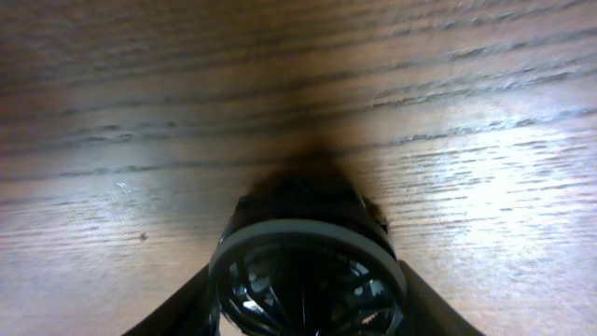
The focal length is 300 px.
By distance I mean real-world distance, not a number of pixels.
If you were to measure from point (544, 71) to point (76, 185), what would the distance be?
0.452 feet

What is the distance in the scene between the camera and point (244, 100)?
0.08 m

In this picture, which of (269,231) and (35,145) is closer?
(269,231)

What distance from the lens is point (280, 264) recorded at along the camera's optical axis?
0.238 ft

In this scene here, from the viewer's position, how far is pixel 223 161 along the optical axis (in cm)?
9.0

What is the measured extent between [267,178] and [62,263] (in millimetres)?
103

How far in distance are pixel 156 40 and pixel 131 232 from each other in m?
0.07

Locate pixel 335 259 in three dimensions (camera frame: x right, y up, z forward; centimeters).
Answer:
(0.9, -2.1, 7.0)

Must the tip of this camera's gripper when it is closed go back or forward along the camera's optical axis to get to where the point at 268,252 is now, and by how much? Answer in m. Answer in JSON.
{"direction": "back", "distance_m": 0.022}

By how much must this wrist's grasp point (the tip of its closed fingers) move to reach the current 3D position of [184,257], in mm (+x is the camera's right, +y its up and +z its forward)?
(-42, 1, 20)

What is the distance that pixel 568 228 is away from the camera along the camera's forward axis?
88 millimetres

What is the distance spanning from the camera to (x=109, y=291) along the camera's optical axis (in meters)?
0.13

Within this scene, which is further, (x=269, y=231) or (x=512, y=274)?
(x=512, y=274)

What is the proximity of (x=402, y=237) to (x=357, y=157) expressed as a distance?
34 mm

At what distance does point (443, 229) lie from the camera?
0.09m

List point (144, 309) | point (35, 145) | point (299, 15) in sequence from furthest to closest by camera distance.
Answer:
1. point (144, 309)
2. point (35, 145)
3. point (299, 15)

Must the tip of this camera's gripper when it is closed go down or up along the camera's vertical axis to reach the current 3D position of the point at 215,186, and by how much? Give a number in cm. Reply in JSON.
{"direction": "up", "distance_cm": 2.9}

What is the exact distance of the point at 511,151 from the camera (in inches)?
3.06

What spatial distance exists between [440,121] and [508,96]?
0.62 inches

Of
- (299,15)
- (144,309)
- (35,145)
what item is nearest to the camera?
(299,15)

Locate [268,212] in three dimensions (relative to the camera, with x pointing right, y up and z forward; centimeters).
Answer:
(-0.7, -1.2, 7.8)

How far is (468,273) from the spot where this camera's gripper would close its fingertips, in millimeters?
60

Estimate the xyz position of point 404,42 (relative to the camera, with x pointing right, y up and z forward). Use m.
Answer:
(0.024, 0.028, 0.068)

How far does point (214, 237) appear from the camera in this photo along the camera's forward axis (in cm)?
10.7

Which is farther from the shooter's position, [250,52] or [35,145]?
[35,145]

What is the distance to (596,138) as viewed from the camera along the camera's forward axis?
0.07 metres
